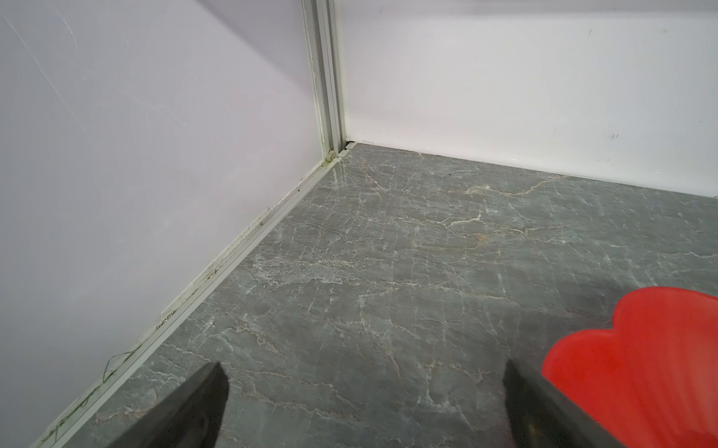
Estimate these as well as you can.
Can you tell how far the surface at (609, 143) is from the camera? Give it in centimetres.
Roughly 35.4 centimetres.

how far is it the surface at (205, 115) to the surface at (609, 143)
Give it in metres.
Roughly 0.485 metres.

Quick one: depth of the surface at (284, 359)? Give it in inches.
Roughly 8.5 inches.

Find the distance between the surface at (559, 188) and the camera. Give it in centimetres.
Roughly 34.8 centimetres.

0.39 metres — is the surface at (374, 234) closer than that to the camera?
Yes.

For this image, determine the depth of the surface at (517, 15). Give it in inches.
Roughly 12.9 inches.

